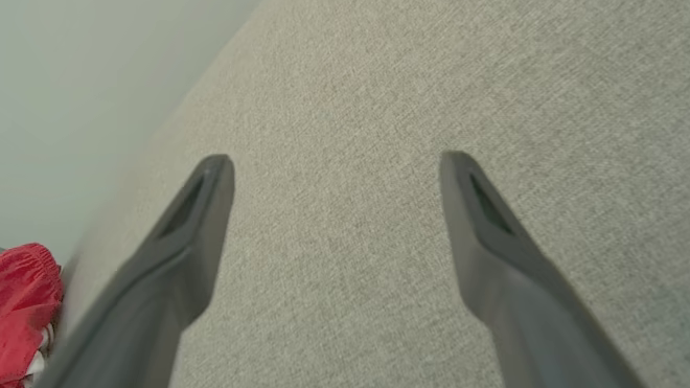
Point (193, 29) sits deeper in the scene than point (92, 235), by 21.8 centimeters.
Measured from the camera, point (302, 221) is 25.9 centimeters away.
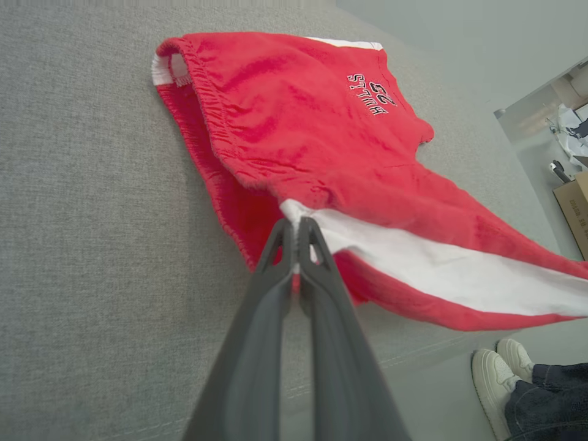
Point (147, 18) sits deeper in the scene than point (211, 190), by 2.9 centimeters.
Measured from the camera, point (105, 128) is 18.0 centimeters away.
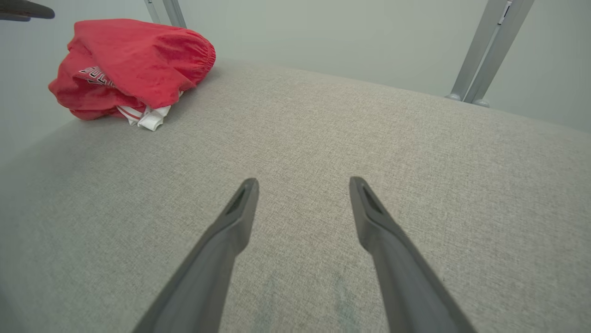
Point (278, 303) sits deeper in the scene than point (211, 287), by 9.6 centimeters.
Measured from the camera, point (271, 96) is 34.8 centimeters away.
